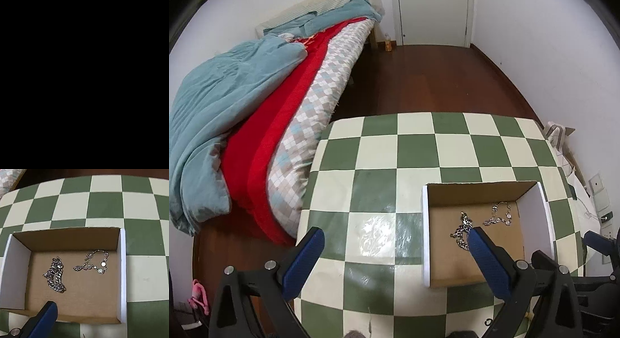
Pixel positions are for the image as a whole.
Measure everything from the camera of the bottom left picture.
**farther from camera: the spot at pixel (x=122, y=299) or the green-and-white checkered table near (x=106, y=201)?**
The green-and-white checkered table near (x=106, y=201)

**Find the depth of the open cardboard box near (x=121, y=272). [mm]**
153 mm

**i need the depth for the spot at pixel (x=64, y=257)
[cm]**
25.0 cm

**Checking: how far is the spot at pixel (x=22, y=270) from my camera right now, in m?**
0.235 m

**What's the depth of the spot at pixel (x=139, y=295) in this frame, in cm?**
20.4 cm

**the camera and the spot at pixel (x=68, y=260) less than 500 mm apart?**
Yes

